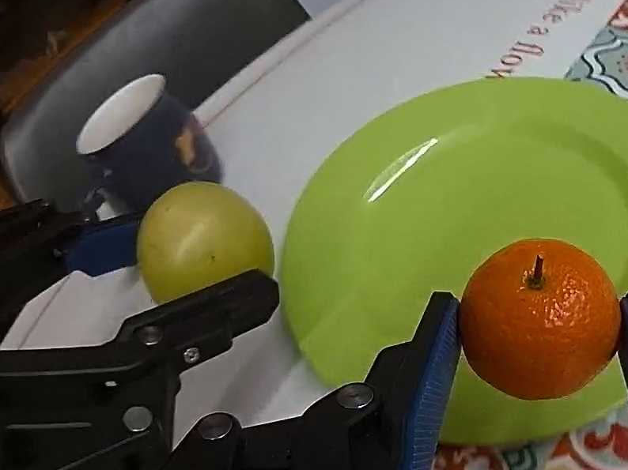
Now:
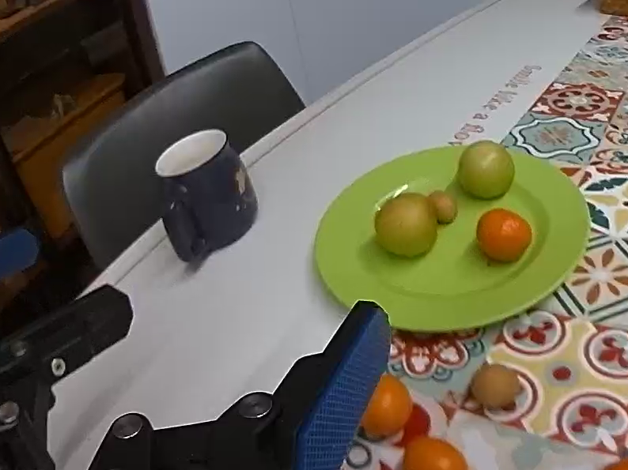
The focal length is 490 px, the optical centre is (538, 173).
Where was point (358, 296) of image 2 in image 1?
[333, 360]
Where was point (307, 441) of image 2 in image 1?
on the gripper
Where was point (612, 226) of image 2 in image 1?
out of view
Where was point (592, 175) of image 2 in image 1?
out of view
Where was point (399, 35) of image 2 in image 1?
out of view
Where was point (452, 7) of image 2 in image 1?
out of view
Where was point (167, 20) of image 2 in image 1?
out of view
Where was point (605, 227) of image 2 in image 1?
out of view
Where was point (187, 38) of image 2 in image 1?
out of view
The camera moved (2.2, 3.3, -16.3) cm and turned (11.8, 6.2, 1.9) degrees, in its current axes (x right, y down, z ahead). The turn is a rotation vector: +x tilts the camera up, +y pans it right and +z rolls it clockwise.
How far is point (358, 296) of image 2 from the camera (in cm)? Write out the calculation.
Same point in image 1: (333, 360)
Lens distortion: too large to triangulate
Depth ≈ 31.7 cm
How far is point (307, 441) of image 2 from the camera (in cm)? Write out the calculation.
Same point in image 1: it moves with the camera, so can't triangulate
Depth ≈ 6.6 cm
